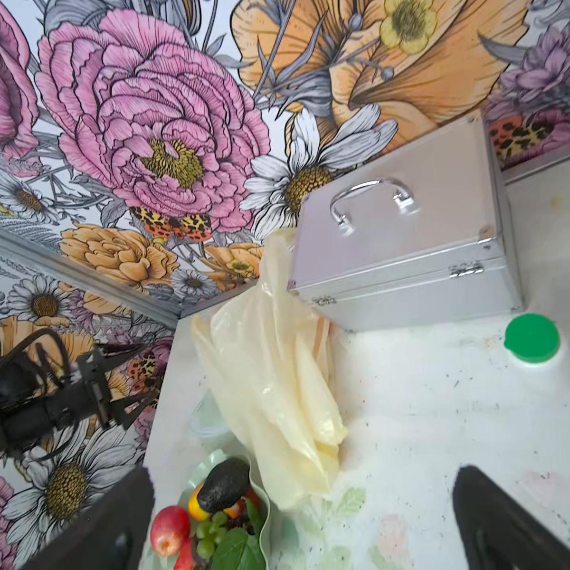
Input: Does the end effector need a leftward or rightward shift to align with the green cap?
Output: That's right.
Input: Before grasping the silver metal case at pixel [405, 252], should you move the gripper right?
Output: Yes.
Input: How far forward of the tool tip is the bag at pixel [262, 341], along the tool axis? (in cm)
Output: The bag: 35.5 cm.
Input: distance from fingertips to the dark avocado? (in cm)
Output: It measures 43.5 cm.
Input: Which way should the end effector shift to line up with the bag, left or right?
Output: The bag? left.
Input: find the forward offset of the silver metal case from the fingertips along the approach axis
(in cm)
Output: About 25.8 cm, forward only.
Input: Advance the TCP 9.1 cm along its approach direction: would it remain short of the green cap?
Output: Yes.
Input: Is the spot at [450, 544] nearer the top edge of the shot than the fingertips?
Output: No.
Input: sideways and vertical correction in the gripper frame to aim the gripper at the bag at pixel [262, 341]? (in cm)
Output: It's 5.7 cm to the left and 18.6 cm down.
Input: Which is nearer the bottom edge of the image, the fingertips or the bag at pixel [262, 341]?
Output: The fingertips are closer to the bottom edge than the bag at pixel [262, 341].
